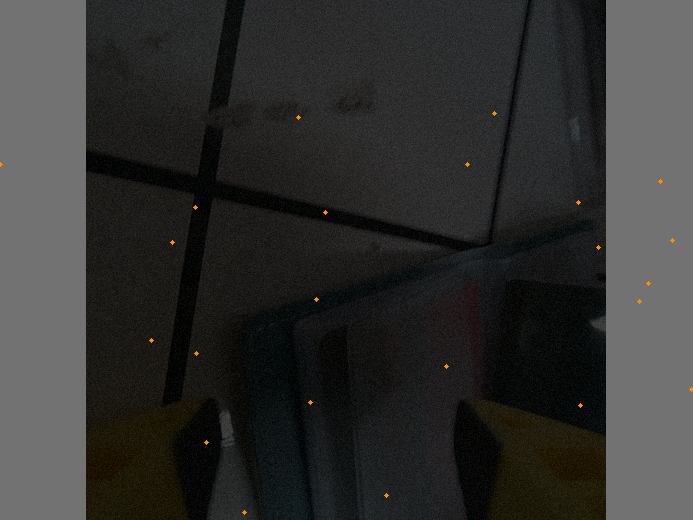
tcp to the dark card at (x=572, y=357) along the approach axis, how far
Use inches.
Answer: The dark card at (x=572, y=357): 1.3 in.
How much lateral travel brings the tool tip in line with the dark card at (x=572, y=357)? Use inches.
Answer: It comes to 2.8 in to the right.
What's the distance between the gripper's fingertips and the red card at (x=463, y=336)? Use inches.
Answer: Roughly 2.0 in.
